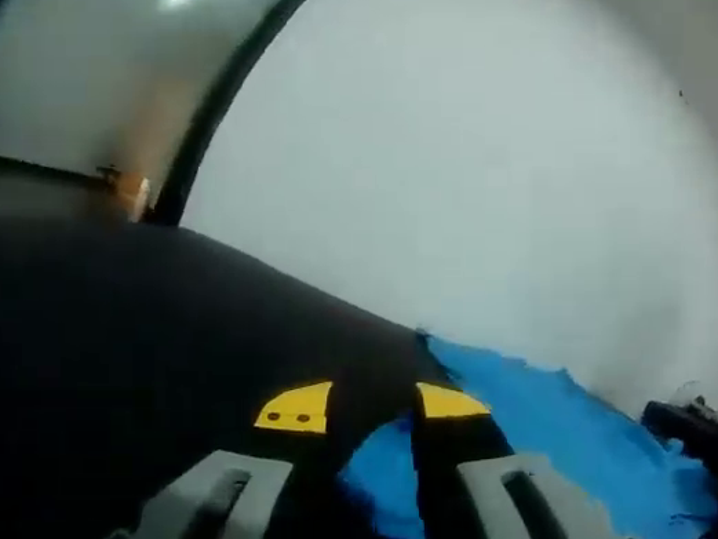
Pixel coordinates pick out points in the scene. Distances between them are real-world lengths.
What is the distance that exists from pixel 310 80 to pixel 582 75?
0.593 meters

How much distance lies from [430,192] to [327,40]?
0.365 metres

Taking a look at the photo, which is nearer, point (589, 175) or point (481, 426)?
point (481, 426)

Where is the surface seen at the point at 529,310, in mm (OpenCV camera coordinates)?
(303, 77, 454)

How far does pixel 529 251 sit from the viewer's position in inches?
17.53

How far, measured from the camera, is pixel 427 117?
0.436 m

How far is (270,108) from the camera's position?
45.4 centimetres

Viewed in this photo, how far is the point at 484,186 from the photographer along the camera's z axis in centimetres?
44.3

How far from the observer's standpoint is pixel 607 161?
409 mm

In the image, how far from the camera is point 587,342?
44.6 cm

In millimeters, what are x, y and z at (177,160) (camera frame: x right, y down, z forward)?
(-353, -201, 451)

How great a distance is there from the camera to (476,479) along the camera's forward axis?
51mm

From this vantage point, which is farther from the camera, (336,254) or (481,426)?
(336,254)

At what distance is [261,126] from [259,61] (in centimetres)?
15.8

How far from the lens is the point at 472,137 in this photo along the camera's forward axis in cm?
43.5

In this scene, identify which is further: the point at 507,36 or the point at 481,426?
the point at 507,36

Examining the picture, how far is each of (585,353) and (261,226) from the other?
0.675 metres

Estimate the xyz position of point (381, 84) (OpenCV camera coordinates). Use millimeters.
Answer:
(33, -318, 431)

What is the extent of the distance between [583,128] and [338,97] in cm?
49.3

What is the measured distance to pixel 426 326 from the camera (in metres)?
0.470

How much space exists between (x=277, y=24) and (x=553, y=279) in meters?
0.745
